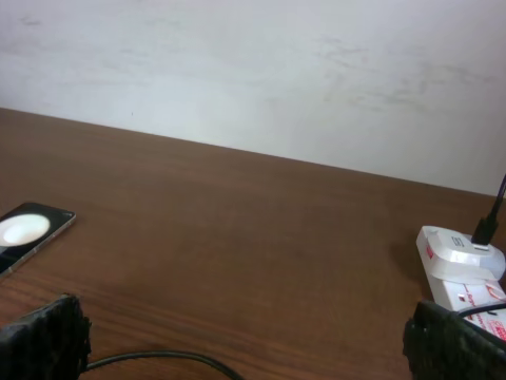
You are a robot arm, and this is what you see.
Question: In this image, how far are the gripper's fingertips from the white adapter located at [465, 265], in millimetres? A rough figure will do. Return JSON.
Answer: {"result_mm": 312}

